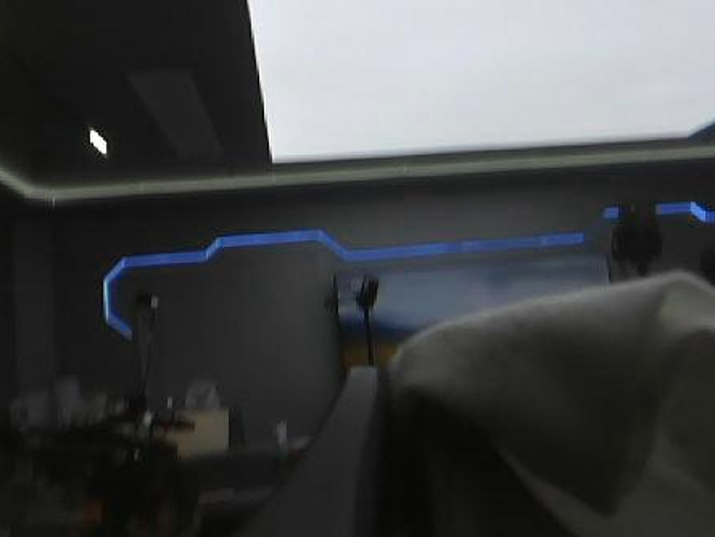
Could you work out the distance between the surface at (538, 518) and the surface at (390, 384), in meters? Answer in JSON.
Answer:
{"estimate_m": 0.036}
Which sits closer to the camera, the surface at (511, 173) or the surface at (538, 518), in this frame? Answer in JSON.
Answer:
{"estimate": "surface at (538, 518)"}
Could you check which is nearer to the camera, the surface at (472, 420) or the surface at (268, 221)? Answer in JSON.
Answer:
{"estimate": "surface at (472, 420)"}
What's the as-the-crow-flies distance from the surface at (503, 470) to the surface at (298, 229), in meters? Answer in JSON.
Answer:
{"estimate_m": 4.834}
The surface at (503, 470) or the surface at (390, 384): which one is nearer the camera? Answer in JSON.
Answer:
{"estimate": "surface at (503, 470)"}
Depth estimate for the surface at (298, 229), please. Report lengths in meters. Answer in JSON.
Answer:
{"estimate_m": 4.900}
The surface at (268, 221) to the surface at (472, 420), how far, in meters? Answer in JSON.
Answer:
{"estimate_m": 4.872}
